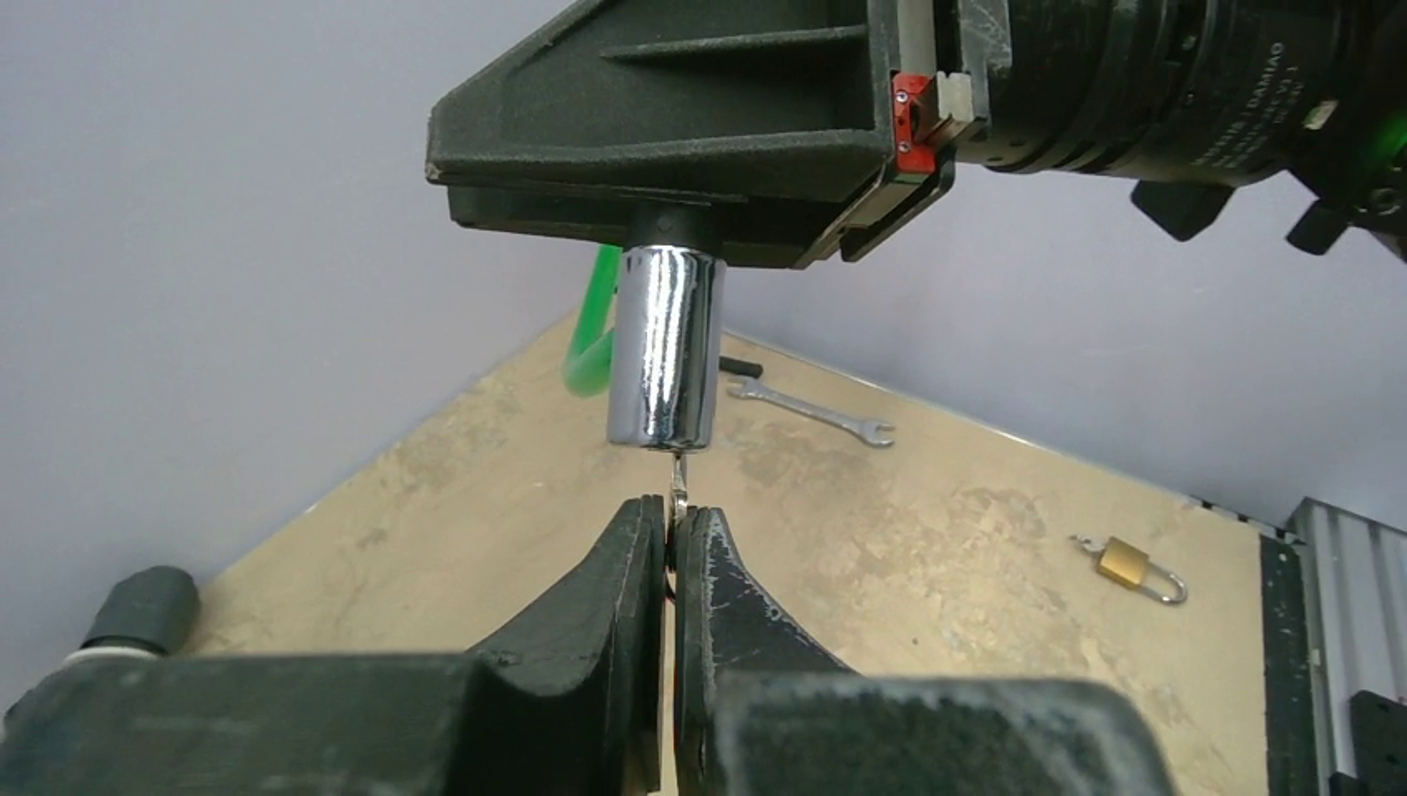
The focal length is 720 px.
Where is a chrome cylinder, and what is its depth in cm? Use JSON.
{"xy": [664, 349], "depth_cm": 13.9}
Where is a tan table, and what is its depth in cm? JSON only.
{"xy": [929, 516], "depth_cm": 61.2}
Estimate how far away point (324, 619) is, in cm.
51.3
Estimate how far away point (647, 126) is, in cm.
13.6
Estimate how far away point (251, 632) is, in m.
0.50
